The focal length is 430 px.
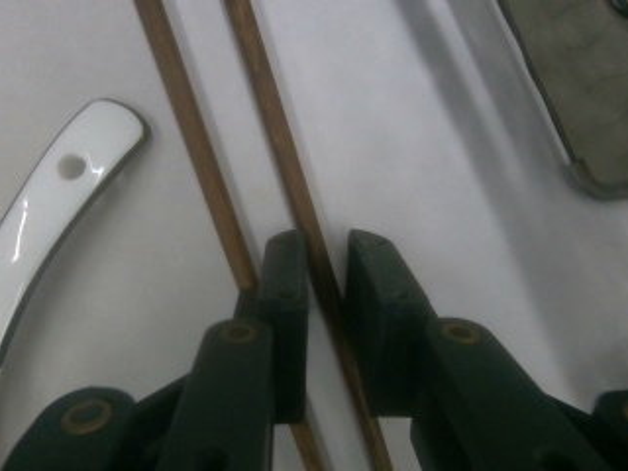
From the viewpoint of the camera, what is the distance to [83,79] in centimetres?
10.6

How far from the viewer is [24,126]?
105 mm

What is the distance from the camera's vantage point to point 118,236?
108mm

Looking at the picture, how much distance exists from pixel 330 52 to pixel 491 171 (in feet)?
0.17

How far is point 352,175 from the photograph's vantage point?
0.11 meters

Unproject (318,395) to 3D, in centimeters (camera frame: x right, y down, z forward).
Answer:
(0.1, 4.2, 11.3)

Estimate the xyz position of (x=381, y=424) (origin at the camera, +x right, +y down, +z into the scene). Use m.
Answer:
(0.018, 0.050, 0.114)

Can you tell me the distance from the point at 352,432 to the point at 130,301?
0.224ft

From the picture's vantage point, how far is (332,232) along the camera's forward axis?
0.11 metres

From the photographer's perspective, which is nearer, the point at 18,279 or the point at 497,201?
the point at 18,279

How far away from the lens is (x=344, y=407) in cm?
11.3

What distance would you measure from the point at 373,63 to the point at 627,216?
0.254 feet

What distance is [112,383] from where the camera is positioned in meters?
0.11

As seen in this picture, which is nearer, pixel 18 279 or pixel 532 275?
pixel 18 279

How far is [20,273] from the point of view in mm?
94

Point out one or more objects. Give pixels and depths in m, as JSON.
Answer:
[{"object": "bins", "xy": [621, 110], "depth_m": 0.091}]

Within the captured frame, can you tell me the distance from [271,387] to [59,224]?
0.218ft
